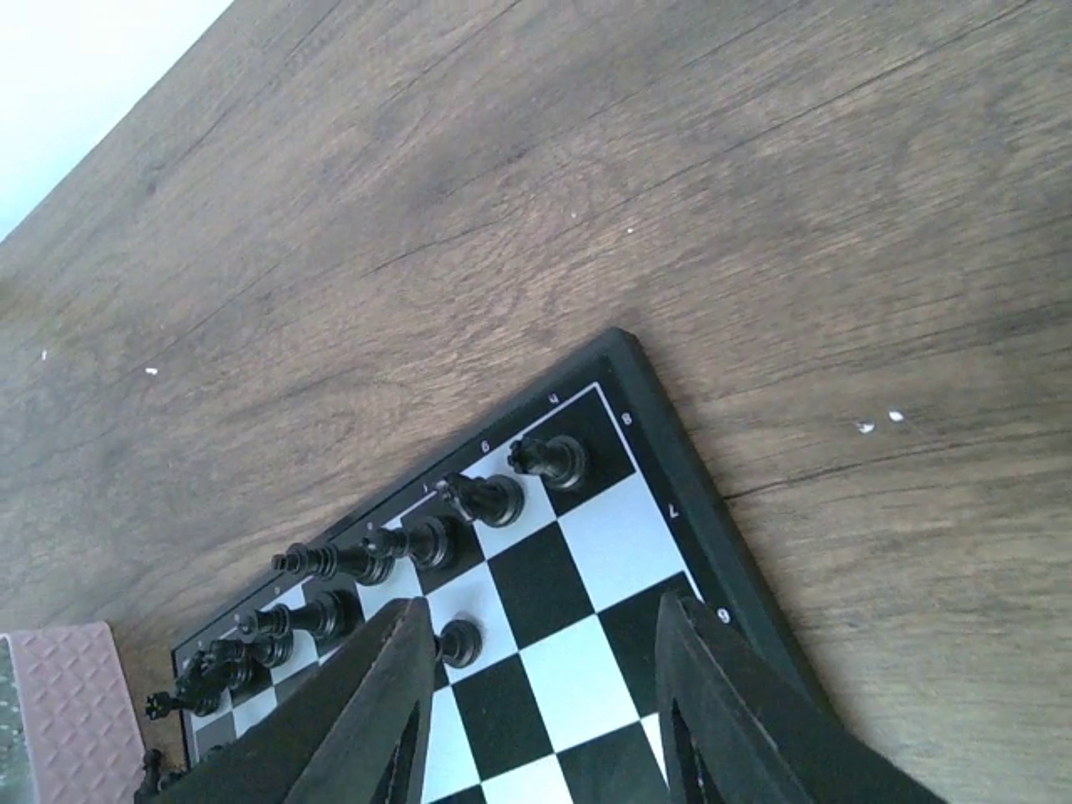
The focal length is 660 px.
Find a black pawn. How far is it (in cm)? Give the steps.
Pixel: (493, 501)
Opposite edges: (478, 519), (480, 477)
Size in the image = sqrt((480 - 478)^2 + (519 - 477)^2) = 42 px
Physical size: about 1.3 cm
Distance = focal length * physical size / size in the image = 660 * 1.3 / 42 = 20.4 cm
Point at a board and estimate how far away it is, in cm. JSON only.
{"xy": [548, 719], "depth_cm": 20.1}
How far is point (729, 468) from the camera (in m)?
0.200
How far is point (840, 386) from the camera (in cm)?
18.6
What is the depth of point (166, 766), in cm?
33.7
